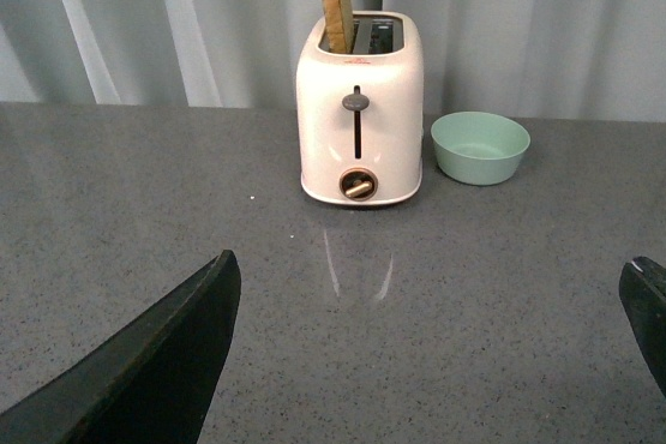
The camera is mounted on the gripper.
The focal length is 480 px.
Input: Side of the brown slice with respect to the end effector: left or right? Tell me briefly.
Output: Left, no doubt.
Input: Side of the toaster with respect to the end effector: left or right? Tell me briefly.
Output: Left, no doubt.
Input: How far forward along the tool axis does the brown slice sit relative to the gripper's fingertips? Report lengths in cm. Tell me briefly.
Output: Close to 42.4 cm.
